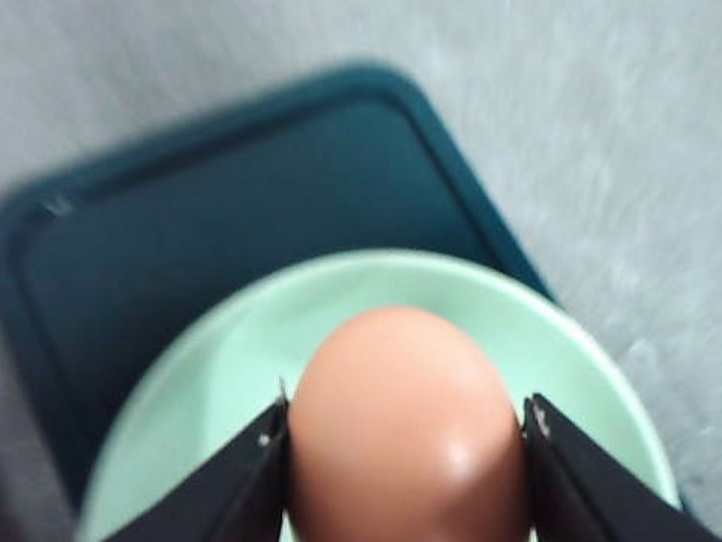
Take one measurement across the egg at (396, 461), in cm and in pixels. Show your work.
True span ≈ 3.8 cm
Endpoints: (290, 461), (524, 461)
Apparent span = 524 - 290 = 234 px
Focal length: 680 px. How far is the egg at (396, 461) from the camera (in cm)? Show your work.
Distance from the camera = focal length * true span / apparent span = 680 * 3.8 / 234 = 11.0 cm
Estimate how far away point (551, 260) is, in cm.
25.6
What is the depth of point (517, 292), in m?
0.184
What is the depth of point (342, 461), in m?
0.106
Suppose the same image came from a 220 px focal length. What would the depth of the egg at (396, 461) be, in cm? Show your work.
Distance from the camera = focal length * true span / apparent span = 220 * 3.8 / 234 = 3.6 cm
